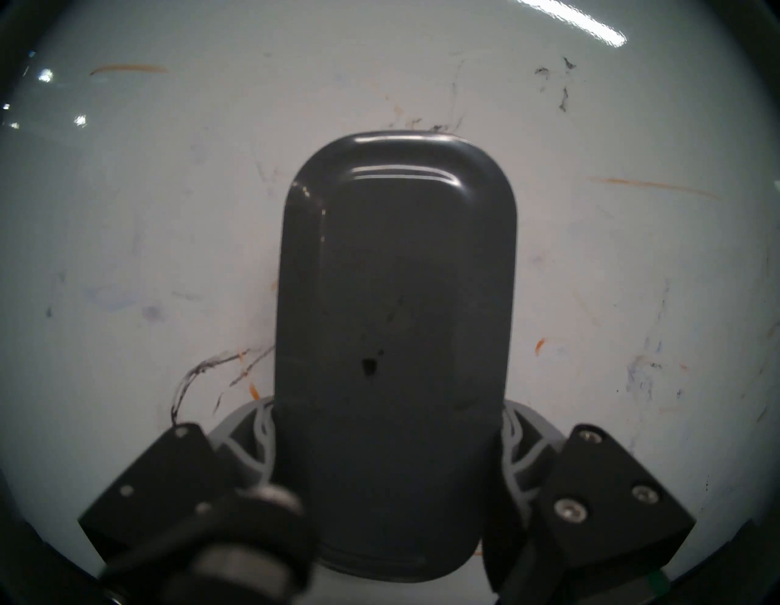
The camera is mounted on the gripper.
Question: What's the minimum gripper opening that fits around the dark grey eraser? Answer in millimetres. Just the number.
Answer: 70

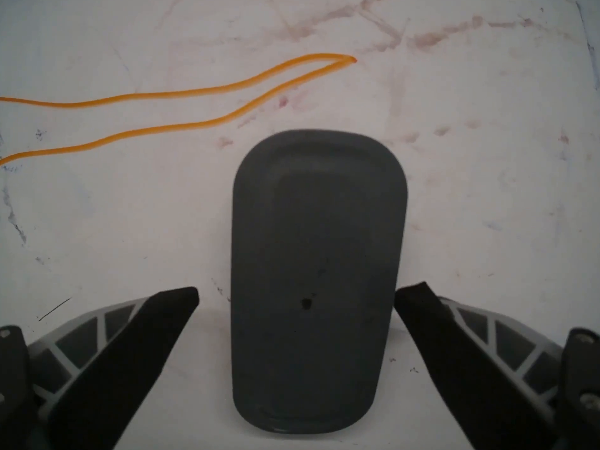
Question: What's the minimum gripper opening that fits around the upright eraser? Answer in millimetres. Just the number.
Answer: 58

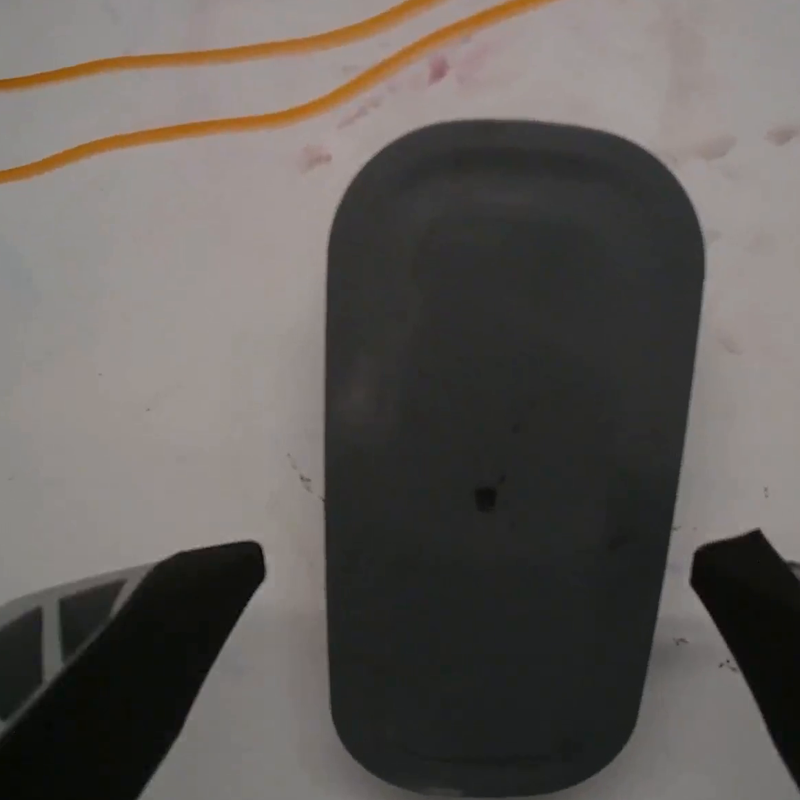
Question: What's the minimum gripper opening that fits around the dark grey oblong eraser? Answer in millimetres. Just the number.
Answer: 58

